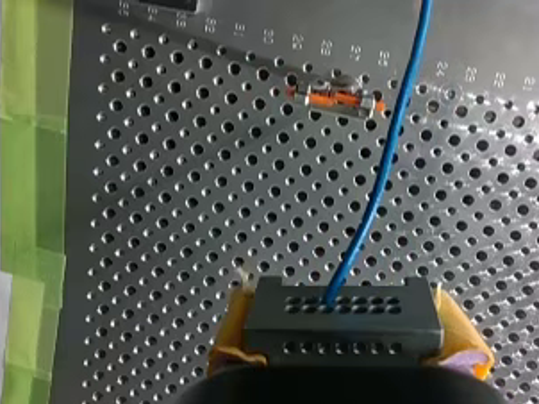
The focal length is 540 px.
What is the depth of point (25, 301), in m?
0.43
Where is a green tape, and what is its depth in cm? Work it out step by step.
Position in the image: (34, 49)
Opposite edges: (1, 213), (64, 215)
Size in the image = √((64 - 1)² + (215 - 213)²) = 63 px
Actual size ≈ 4.8 cm
Distance from the camera = focal length · actual size / size in the image = 540 · 4.8 / 63 = 41.1 cm
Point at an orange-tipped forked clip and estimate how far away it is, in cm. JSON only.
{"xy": [338, 95], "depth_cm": 22.1}
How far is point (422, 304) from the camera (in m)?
0.12
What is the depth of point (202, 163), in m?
0.39
